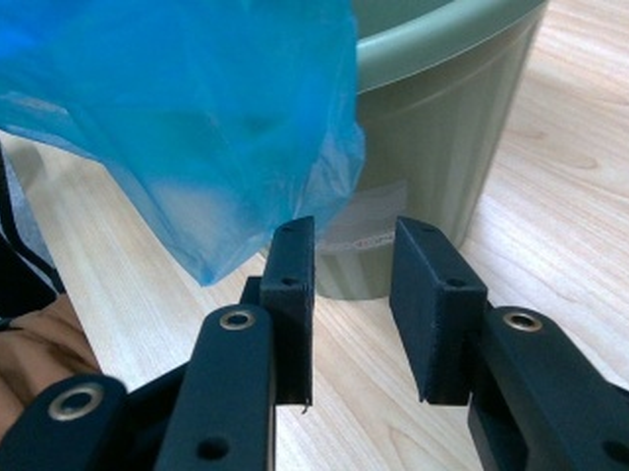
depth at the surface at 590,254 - 26.2 centimetres
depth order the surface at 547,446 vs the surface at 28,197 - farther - the surface at 28,197
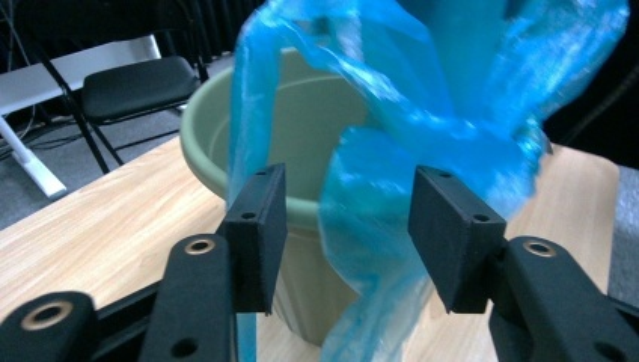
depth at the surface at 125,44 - 173.4 centimetres
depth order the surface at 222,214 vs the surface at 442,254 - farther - the surface at 222,214
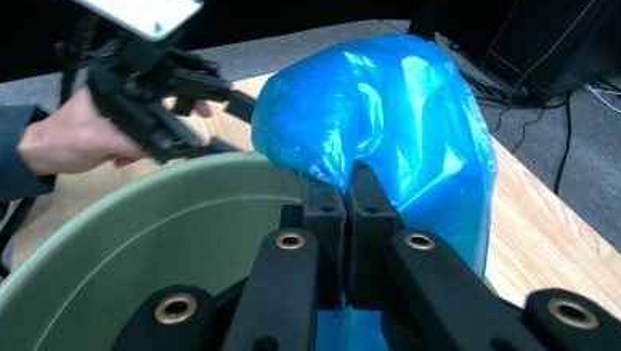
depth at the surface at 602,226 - 117.6 centimetres
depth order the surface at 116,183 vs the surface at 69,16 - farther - the surface at 69,16
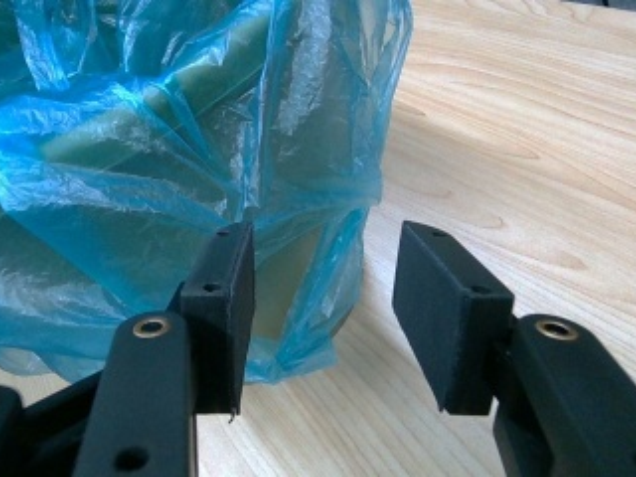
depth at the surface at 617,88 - 33.7 centimetres
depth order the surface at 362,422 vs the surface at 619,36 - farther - the surface at 619,36
